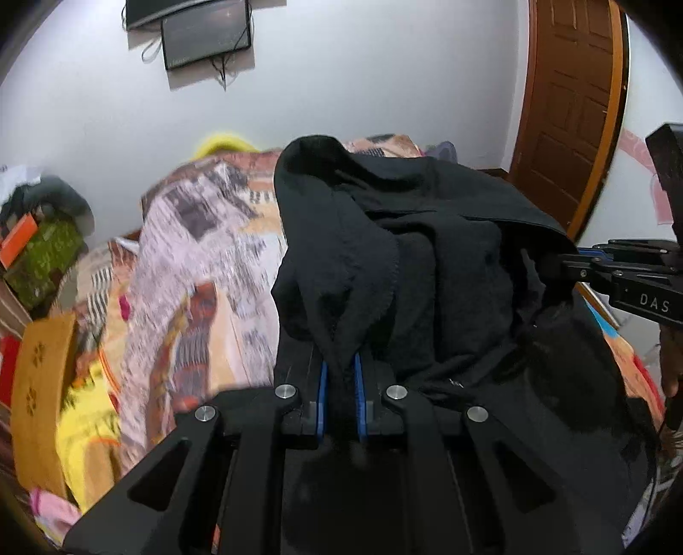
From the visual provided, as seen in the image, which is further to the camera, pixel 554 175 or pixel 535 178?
pixel 535 178

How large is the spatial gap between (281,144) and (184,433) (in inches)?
54.56

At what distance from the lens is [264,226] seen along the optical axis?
17.94 inches

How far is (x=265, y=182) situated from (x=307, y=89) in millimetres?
855

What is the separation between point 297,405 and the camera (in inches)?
2.95

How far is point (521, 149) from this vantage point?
1536 millimetres

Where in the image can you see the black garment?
(448, 273)

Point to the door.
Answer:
(567, 106)

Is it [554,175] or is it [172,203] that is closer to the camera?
[172,203]

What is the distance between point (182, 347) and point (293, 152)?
0.339m

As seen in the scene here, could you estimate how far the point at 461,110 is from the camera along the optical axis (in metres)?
1.368

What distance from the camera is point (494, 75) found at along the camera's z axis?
121.2 cm

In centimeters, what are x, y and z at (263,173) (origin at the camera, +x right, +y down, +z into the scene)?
(-18.8, -23.9, 56.6)

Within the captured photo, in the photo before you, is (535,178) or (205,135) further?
(535,178)

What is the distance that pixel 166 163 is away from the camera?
3.320 feet

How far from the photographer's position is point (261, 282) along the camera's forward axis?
341 millimetres

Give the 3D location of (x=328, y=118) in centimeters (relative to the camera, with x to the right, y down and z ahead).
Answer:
(-7.9, -81.5, 119.3)

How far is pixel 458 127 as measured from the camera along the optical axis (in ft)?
4.797

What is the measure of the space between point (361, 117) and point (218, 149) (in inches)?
30.18
